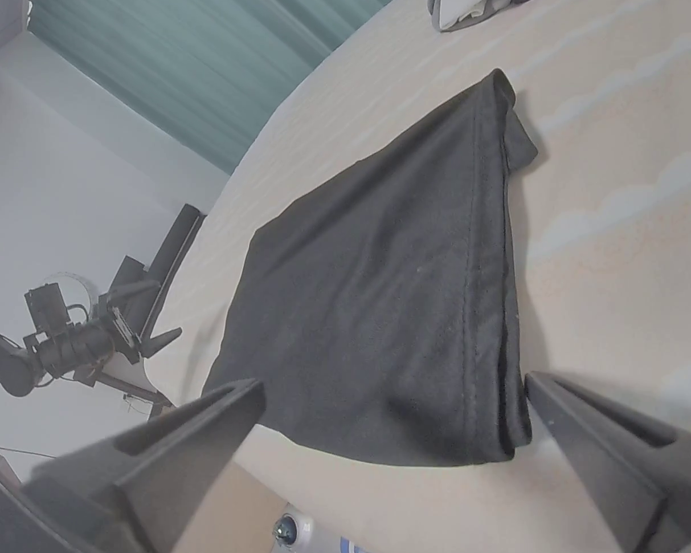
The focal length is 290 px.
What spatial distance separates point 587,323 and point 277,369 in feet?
0.631

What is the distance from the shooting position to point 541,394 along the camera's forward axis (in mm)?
79

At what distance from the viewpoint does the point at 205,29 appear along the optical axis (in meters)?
1.394

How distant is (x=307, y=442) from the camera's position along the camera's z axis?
0.562 feet

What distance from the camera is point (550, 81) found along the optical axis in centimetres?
13.8

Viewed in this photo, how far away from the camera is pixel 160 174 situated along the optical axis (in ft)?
7.391

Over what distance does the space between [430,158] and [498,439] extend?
0.487ft

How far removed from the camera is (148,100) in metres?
1.980

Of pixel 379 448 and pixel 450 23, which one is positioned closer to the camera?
pixel 379 448

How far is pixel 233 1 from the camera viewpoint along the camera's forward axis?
1210 mm

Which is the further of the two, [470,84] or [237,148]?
[237,148]

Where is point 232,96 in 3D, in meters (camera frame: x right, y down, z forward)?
(-0.851, -1.252, 1.843)

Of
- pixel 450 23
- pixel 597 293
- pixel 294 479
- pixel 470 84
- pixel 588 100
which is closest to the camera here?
pixel 597 293

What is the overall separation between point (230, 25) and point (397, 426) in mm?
2102

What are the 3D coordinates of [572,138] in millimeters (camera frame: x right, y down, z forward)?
(117, -69, 115)

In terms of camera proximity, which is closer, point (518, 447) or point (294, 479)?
point (518, 447)

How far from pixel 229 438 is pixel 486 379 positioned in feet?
0.287

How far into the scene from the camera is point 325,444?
0.159 meters

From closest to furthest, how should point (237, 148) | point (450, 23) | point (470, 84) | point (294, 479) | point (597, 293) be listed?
point (597, 293) < point (294, 479) < point (470, 84) < point (450, 23) < point (237, 148)

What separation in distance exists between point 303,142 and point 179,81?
6.753ft

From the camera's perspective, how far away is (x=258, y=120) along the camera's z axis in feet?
6.578

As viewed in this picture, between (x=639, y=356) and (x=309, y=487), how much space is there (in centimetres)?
17.9

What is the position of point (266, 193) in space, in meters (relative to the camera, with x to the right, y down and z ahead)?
(-0.159, -0.159, 0.565)
